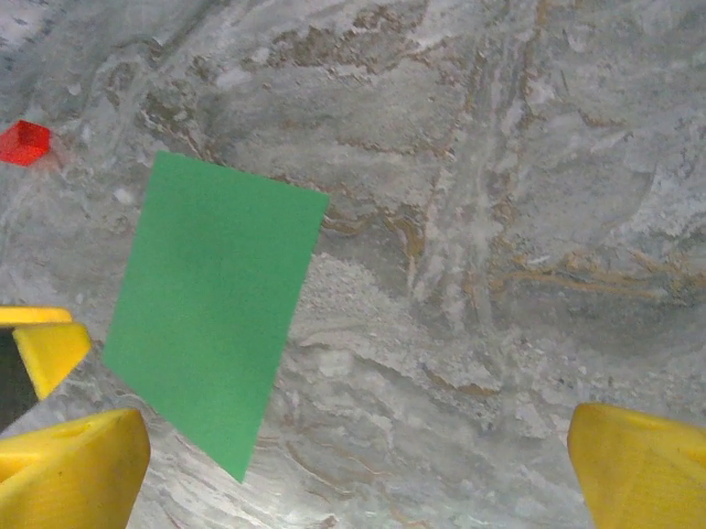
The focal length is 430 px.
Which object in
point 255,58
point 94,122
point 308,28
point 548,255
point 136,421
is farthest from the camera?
point 94,122

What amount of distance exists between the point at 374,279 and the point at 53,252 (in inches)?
15.66

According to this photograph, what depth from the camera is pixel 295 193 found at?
0.922ft

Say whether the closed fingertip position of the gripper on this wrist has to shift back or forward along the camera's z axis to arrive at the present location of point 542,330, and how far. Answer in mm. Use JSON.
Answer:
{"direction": "forward", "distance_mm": 100}

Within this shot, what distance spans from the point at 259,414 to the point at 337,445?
0.06m

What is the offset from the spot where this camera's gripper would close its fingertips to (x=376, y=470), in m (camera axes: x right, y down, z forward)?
(0.011, 0.075, 0.136)

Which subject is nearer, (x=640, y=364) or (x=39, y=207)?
(x=640, y=364)

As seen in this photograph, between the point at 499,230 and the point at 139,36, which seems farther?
the point at 139,36

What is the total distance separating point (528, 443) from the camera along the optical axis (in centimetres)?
19.1

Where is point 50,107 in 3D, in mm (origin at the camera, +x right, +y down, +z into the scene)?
(-357, -185, 500)

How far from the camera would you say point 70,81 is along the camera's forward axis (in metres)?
0.48

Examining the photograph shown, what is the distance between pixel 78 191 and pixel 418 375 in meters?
0.41

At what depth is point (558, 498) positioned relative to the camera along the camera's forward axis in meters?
0.18

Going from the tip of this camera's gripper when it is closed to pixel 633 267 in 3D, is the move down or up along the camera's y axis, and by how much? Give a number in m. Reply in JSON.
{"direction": "up", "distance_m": 0.034}

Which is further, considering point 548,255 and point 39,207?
point 39,207

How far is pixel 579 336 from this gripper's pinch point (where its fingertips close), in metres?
0.13

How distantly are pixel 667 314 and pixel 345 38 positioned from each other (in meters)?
0.23

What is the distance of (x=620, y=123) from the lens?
0.18 m

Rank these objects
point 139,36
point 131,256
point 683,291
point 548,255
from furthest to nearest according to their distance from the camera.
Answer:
point 139,36
point 131,256
point 548,255
point 683,291

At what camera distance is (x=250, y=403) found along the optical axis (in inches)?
11.15

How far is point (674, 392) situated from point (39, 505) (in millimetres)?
199

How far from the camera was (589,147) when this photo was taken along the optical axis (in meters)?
0.19

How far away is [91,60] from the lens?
1.498 feet

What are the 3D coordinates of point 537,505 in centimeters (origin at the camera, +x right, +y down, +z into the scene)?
(8.0, 10.5, 18.7)

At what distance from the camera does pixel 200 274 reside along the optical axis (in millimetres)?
323

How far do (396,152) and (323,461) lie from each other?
18.2cm

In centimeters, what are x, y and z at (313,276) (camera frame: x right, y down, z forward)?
(-2.5, 0.7, 26.6)
